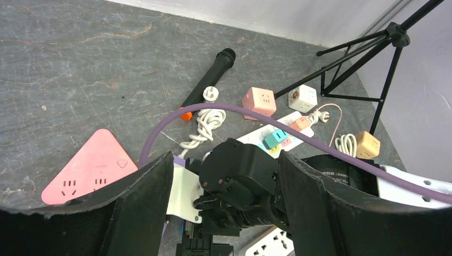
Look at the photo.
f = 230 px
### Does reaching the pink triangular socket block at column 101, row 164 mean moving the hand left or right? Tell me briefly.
Left, as far as I can tell.

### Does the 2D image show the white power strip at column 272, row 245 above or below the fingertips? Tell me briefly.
In the 2D image, the white power strip at column 272, row 245 is below the fingertips.

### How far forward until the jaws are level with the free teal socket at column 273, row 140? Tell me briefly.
About 0.215 meters.

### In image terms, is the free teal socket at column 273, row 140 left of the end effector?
No

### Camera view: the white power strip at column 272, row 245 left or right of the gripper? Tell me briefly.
I'm going with right.

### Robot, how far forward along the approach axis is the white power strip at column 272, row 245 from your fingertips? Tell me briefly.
About 0.024 meters along the axis.

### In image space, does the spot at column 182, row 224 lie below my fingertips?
Yes.

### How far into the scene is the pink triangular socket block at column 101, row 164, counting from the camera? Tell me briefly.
0.371 meters or so.

